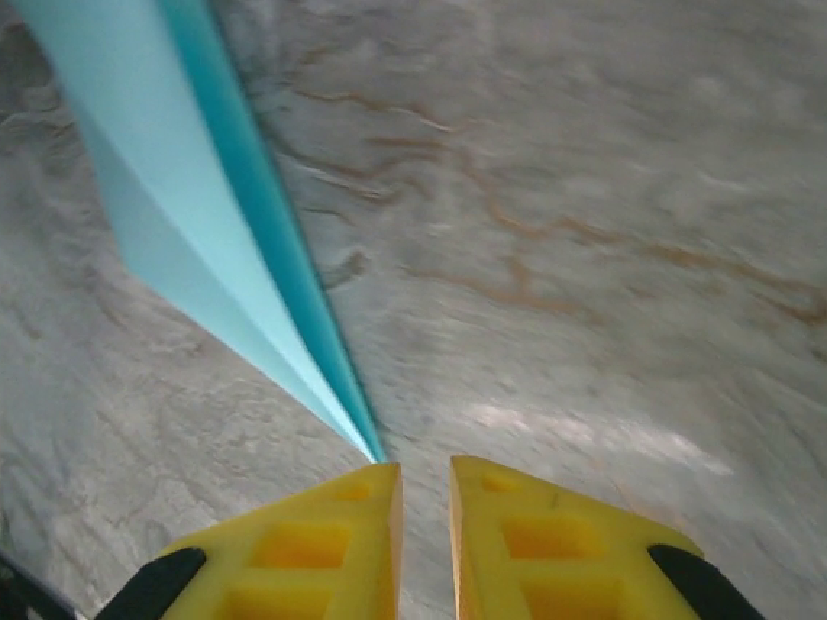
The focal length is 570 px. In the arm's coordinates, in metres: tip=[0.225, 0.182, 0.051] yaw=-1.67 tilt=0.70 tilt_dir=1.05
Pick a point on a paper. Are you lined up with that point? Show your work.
Paper: at (110, 0)
Going straight down, the gripper lands at: (531, 411)
Gap right in the picture ≈ -0.115 m
Gap up in the picture ≈ 0.101 m
Picture right, in the arm's axes = (cos(yaw), sin(yaw)) = (cos(-1.67), sin(-1.67)) = (-0.099, -0.995)
Picture up, in the arm's axes = (-sin(yaw), cos(yaw)) = (0.995, -0.099)
Move = gap right × picture right + gap up × picture up = -0.115 × (-0.099, -0.995) + 0.101 × (0.995, -0.099) = (0.112, 0.104) m
Target = tip + move = (0.225, 0.182) + (0.112, 0.104) = (0.337, 0.286) m
Distance to move = √(0.112² + 0.104²) = 0.153 m
Lined up (within 0.02 m)? 0.153 ≥ 0.02, so no
